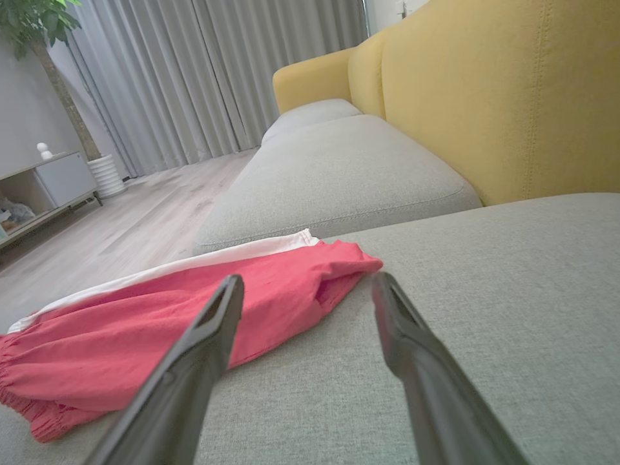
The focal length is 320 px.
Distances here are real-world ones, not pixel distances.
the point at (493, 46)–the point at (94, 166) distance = 325.7 cm
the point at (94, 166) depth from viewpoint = 286.1 cm
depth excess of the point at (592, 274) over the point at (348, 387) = 4.9 cm
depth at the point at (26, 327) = 24.0 cm
